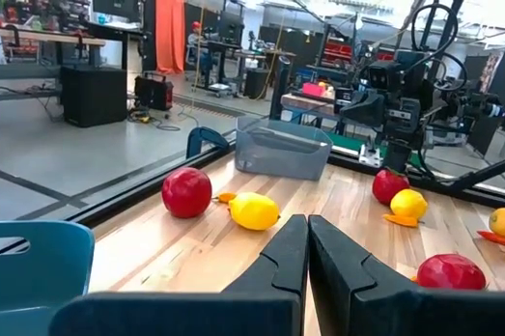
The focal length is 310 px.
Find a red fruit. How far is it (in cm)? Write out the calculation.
Pixel: (187, 187)
Endpoints: (186, 168), (186, 217)
Apparent size = 217 - 168 = 49 px
True size: about 6.7 cm
Depth = focal length * true size / apparent size = 310 * 6.7 / 49 = 42.4 cm
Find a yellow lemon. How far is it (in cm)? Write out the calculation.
Pixel: (254, 209)
Endpoints: (230, 211), (278, 211)
Apparent size = 278 - 230 = 48 px
True size: about 6.6 cm
Depth = focal length * true size / apparent size = 310 * 6.6 / 48 = 42.6 cm
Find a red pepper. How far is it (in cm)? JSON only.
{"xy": [492, 237], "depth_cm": 52.7}
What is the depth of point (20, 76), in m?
2.875
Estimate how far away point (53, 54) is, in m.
3.227
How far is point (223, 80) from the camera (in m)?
5.089
